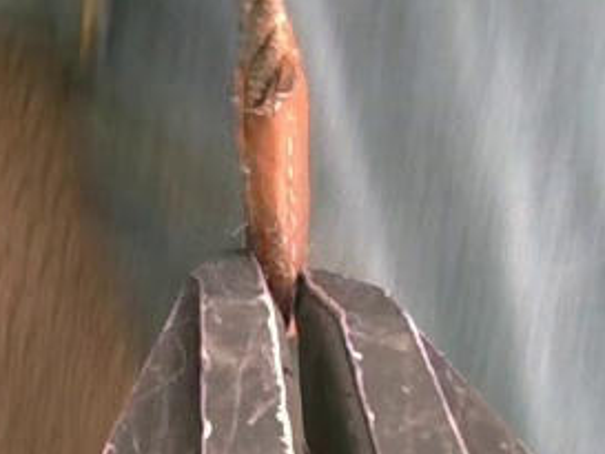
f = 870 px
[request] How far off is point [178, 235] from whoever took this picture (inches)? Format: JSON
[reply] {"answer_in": 5.1}
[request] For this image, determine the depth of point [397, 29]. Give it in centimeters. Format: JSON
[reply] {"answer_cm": 14.9}
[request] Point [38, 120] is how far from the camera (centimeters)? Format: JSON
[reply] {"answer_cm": 11.4}
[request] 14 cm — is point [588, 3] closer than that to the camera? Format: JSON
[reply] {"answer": false}
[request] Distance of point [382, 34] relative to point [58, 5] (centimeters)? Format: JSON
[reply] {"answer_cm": 5.5}
